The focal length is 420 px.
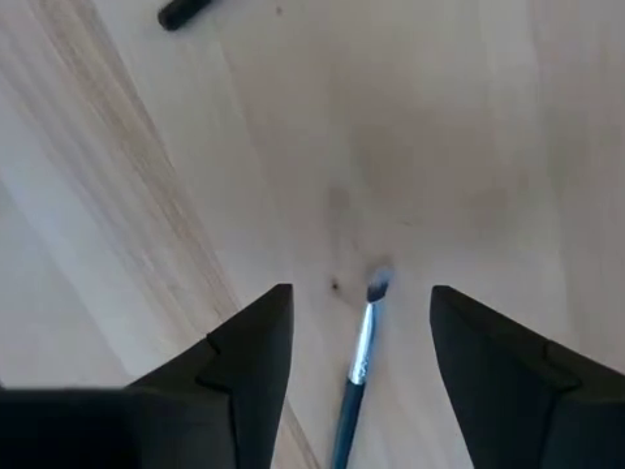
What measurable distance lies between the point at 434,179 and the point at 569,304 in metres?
0.059

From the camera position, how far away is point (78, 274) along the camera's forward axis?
12.9 cm

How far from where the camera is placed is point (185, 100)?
10.6 centimetres

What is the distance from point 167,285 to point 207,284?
12 millimetres

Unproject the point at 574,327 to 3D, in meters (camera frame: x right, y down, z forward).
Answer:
(0.080, 0.029, 0.126)

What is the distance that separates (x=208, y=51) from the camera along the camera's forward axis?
0.101 meters

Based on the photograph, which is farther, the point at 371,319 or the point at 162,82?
the point at 371,319

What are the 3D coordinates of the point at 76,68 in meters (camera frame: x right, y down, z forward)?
(-0.058, -0.040, 0.104)

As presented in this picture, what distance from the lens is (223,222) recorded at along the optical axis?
0.389 ft

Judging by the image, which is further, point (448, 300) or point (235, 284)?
point (235, 284)

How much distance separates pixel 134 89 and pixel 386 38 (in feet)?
0.204

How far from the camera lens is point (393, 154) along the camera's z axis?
0.108 metres

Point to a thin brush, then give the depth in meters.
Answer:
(361, 355), 0.133 meters

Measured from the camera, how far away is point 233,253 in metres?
0.122

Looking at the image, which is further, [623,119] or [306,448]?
[306,448]

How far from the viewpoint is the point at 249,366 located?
6.5 centimetres

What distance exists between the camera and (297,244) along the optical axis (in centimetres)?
12.0

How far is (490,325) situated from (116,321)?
11.1cm
